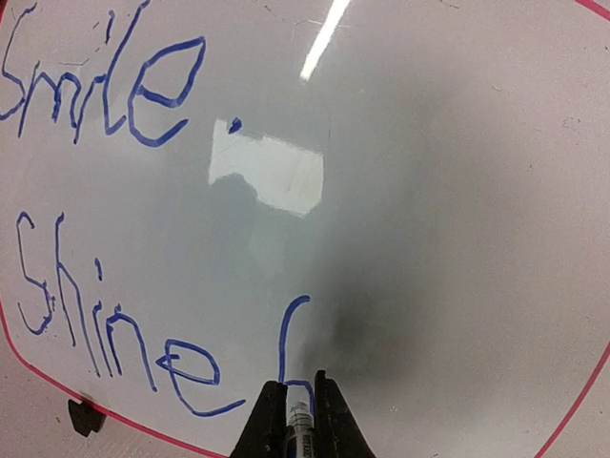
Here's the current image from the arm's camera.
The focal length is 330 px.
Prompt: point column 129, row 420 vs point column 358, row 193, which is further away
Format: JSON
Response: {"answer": "point column 129, row 420"}

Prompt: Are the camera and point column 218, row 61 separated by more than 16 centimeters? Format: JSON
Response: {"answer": false}

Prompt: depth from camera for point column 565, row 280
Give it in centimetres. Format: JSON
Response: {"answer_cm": 12.2}

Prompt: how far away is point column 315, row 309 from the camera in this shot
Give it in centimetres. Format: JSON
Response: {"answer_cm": 14.3}

